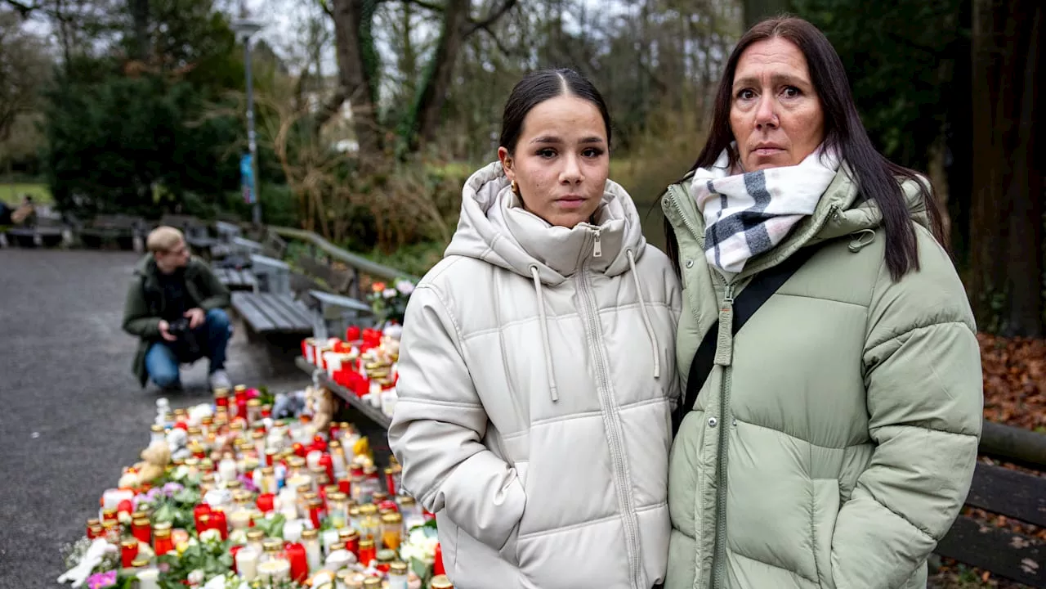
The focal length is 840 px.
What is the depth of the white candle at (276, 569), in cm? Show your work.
Edge pixels: (257, 571), (289, 571)
Physical size ≈ 13.1 cm
Size in pixels = 289 - 257 = 32 px
Depth = focal length × physical size / size in pixels = 840 × 13.1 / 32 = 343.9 cm
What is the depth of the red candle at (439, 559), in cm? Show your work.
Edge pixels: (436, 544), (441, 574)
Physical size ≈ 11.7 cm
Size in pixels = √((441 - 436)² + (574 - 544)²) = 30 px
Depth = focal length × physical size / size in pixels = 840 × 11.7 / 30 = 327.6 cm
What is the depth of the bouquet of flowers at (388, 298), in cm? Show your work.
Edge pixels: (367, 297), (410, 297)
Physical size ≈ 26.0 cm
Size in pixels = 410 - 367 = 43 px
Depth = focal length × physical size / size in pixels = 840 × 26.0 / 43 = 507.9 cm
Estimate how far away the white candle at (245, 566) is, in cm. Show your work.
Edge pixels: (247, 546), (247, 581)
Physical size ≈ 14.5 cm
Size in pixels = 581 - 546 = 35 px
Depth = focal length × physical size / size in pixels = 840 × 14.5 / 35 = 348.0 cm
